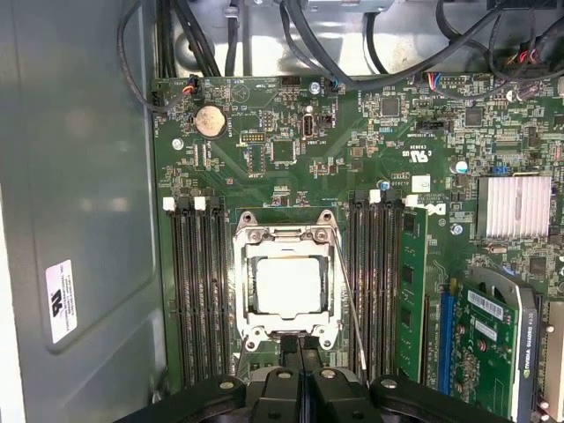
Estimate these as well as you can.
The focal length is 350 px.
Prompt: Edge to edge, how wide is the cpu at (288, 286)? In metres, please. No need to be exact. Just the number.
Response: 0.05

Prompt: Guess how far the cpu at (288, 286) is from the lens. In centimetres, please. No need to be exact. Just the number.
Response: 24

